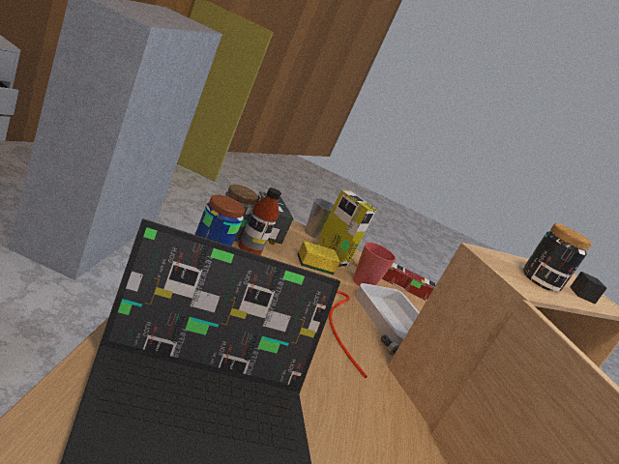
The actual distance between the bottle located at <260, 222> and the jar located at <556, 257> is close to 0.59 m.
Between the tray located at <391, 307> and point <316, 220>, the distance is 0.32 m.
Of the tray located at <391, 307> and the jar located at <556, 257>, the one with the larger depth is the tray.
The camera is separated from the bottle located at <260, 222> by 1.17 m.
